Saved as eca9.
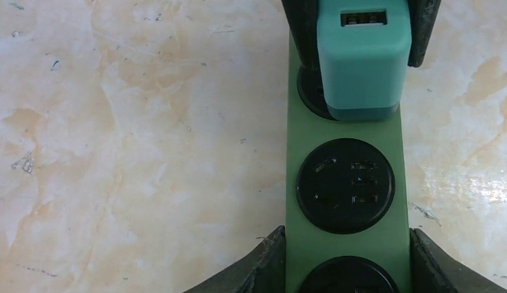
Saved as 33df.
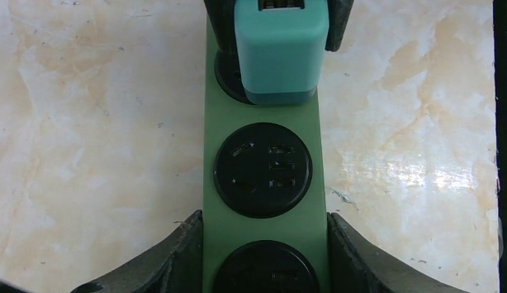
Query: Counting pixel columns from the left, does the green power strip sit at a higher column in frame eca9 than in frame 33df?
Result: yes
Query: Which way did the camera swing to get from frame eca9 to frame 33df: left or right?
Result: right
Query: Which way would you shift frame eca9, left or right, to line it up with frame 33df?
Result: left
